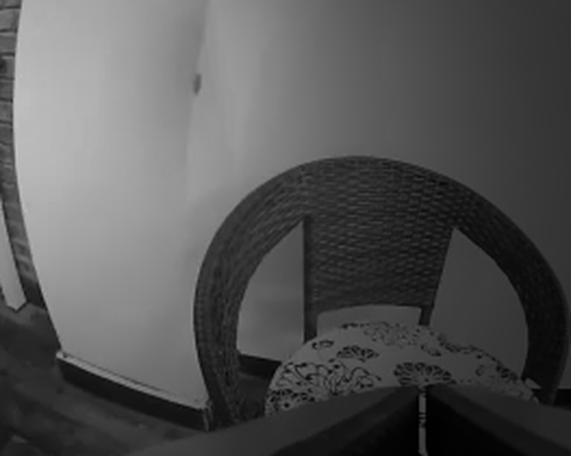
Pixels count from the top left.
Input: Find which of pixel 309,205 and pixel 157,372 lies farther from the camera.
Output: Pixel 157,372.
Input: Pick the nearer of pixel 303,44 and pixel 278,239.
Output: Pixel 278,239.
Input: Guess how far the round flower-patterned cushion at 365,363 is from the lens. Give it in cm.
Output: 47.6 centimeters.
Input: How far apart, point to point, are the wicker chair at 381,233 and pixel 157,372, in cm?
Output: 57.7 centimeters.
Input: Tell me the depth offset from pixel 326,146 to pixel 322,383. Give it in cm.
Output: -18.3 centimeters.
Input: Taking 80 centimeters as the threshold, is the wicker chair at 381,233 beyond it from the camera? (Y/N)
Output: N.
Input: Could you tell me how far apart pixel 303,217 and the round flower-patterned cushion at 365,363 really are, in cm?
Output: 24.2 centimeters.
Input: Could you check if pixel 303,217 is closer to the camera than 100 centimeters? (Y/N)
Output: Y.
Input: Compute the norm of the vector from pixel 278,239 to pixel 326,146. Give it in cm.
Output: 23.9 centimeters.
